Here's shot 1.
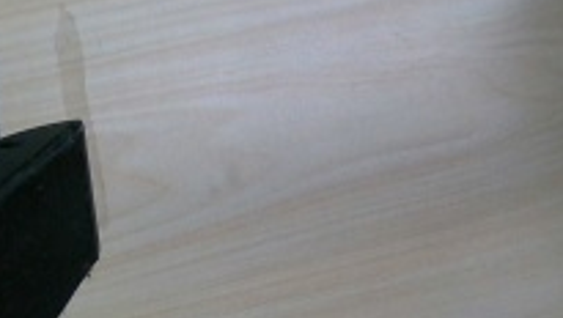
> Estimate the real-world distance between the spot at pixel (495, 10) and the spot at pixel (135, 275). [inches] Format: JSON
{"value_in": 6.5}
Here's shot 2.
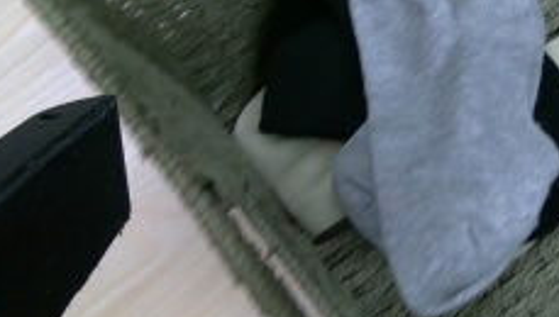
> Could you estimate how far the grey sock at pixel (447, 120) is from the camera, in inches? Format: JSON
{"value_in": 6.6}
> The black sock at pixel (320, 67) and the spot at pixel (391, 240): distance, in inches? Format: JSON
{"value_in": 3.6}
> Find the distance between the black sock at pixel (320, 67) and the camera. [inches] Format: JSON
{"value_in": 8.9}
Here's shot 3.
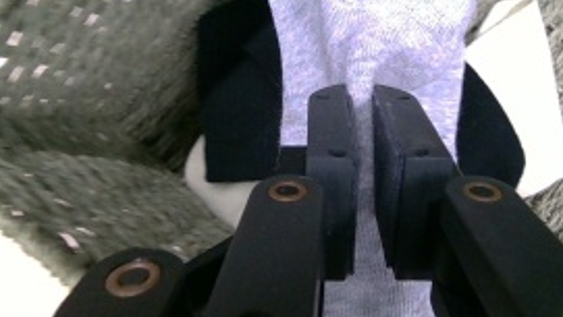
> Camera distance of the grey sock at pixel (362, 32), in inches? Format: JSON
{"value_in": 4.6}
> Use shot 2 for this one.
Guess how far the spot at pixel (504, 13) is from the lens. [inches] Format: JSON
{"value_in": 6.9}
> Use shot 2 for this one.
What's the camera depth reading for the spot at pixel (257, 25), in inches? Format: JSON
{"value_in": 10.2}
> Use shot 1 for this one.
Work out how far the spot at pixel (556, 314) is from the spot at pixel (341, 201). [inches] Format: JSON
{"value_in": 3.3}
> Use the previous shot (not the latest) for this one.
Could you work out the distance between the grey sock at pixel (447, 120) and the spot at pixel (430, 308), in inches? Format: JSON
{"value_in": 2.4}
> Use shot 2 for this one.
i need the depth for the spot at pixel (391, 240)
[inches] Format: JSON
{"value_in": 6.4}
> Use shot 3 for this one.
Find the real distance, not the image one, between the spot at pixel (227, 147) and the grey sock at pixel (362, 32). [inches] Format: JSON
{"value_in": 4.1}
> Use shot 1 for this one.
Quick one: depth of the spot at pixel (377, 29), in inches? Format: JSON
{"value_in": 8.9}
